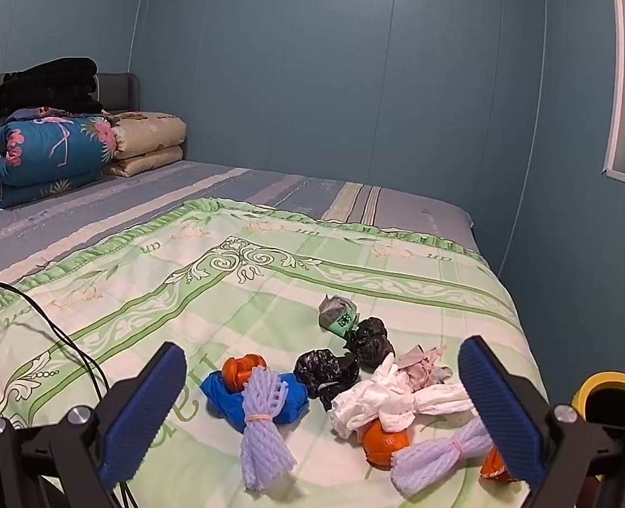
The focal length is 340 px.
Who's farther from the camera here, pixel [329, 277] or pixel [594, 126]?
Pixel [594, 126] is farther.
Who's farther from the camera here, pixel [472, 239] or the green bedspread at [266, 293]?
Pixel [472, 239] is farther.
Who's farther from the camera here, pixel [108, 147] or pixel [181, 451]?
Pixel [108, 147] is farther.
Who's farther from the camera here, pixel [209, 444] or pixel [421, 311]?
Pixel [421, 311] is farther.
